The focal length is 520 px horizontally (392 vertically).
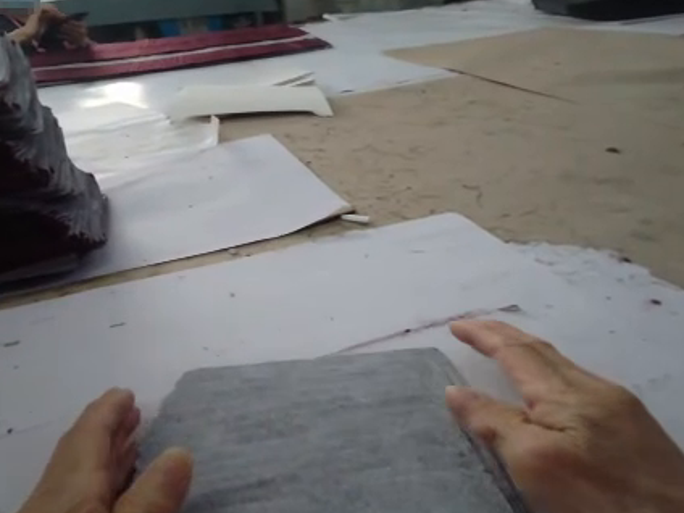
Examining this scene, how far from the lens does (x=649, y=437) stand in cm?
20.5

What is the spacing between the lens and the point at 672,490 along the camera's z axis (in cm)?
18.7

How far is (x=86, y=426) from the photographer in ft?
0.709

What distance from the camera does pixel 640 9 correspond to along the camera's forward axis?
118.6 centimetres

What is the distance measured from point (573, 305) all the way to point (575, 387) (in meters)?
0.157

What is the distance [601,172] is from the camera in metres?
0.533

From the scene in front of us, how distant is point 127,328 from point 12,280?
13.7 cm

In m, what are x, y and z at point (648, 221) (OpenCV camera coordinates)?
(0.235, -0.038, 0.449)

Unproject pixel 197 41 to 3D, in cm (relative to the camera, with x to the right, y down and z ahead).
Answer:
(-38.0, -75.2, 129.6)

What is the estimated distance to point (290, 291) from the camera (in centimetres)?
38.2

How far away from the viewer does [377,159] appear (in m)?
0.593

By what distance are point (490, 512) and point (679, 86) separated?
76.6 centimetres

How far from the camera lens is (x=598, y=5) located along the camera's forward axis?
3.969 ft

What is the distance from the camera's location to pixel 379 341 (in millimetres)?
332

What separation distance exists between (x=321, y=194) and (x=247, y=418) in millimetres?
312

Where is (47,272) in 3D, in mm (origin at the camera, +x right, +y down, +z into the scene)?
(-249, 19, 406)
